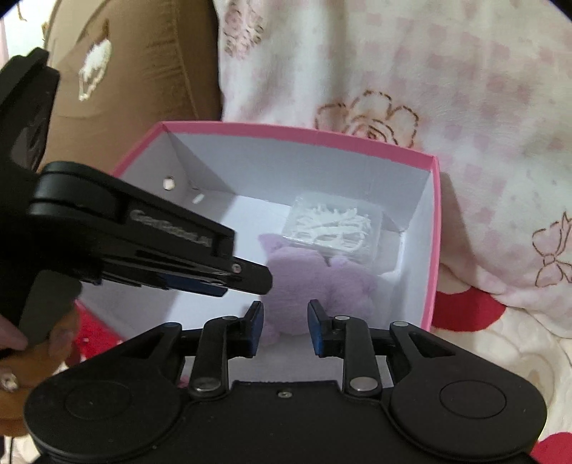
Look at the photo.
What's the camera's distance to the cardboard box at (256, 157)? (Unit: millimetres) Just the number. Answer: 257
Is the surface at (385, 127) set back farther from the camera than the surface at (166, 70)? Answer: No.
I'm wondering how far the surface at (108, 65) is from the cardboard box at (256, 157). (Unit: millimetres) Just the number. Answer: 282
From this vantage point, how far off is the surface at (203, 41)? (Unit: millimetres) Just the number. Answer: 252
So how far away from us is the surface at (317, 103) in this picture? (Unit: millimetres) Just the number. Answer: 212
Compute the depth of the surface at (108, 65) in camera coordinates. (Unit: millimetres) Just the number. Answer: 250
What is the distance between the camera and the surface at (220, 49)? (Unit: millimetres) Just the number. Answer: 241
